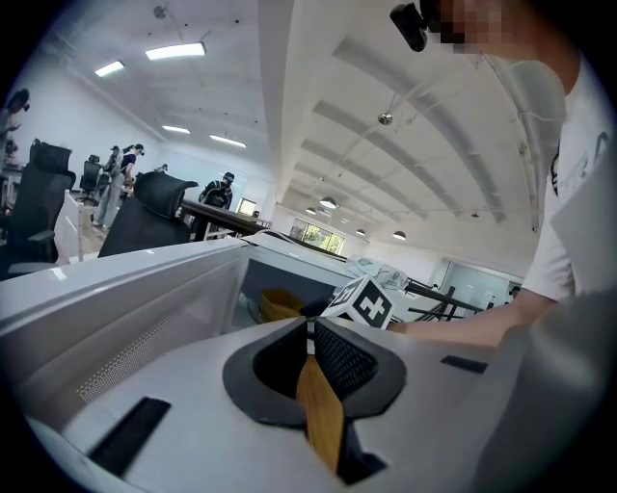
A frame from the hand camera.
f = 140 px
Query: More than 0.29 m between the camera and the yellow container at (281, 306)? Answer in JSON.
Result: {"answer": true}
